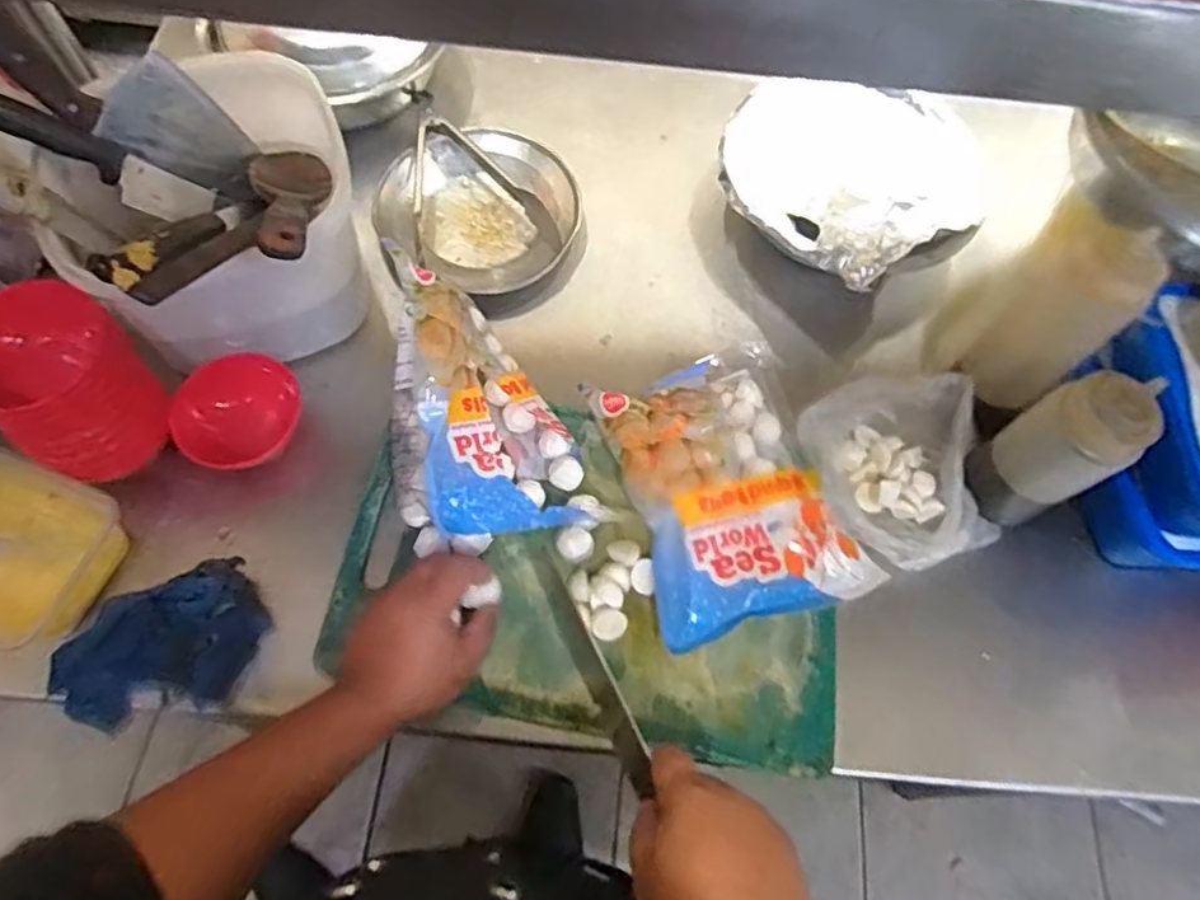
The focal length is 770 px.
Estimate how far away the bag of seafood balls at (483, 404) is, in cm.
62.0
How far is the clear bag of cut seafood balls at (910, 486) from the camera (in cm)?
66.0
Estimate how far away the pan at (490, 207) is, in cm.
78.0
